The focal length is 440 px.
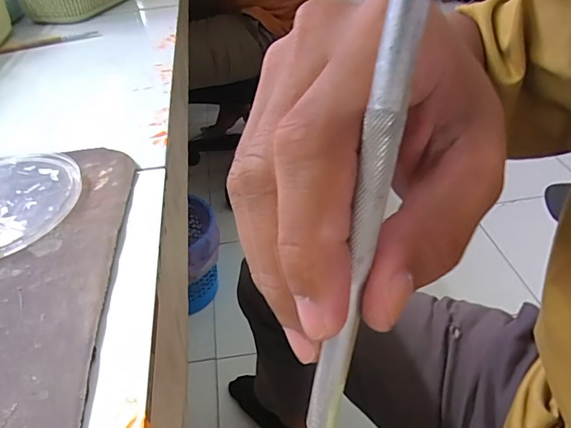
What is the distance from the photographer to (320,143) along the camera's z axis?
92 millimetres

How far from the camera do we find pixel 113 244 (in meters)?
0.224

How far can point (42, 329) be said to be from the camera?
0.185 metres

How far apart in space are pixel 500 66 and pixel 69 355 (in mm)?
315

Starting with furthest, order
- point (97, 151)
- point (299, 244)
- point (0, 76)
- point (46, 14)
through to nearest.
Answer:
point (46, 14) > point (0, 76) > point (97, 151) > point (299, 244)

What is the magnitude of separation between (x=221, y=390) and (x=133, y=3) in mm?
796

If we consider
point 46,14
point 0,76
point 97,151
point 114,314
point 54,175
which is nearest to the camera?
point 114,314

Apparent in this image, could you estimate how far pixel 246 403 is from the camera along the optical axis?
97.8 centimetres

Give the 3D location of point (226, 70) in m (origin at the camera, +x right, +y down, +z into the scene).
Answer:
(-0.157, -0.379, 1.154)

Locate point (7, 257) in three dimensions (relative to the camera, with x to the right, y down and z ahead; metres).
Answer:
(-0.146, 0.023, 0.220)

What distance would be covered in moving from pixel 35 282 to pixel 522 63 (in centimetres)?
31.8

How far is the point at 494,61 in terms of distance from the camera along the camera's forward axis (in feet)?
1.041

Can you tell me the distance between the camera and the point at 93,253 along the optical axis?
0.718 ft

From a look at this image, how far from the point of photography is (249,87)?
1284mm

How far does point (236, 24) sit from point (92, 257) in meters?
1.091

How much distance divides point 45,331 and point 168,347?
0.057 m

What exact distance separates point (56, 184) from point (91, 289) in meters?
0.095

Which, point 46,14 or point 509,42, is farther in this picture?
point 46,14

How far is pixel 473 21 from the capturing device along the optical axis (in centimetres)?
33.3

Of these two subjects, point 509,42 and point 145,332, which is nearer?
point 145,332

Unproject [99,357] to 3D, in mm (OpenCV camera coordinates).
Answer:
(-77, 59, 176)

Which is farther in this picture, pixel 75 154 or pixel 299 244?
pixel 75 154

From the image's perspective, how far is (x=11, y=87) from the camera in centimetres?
41.3
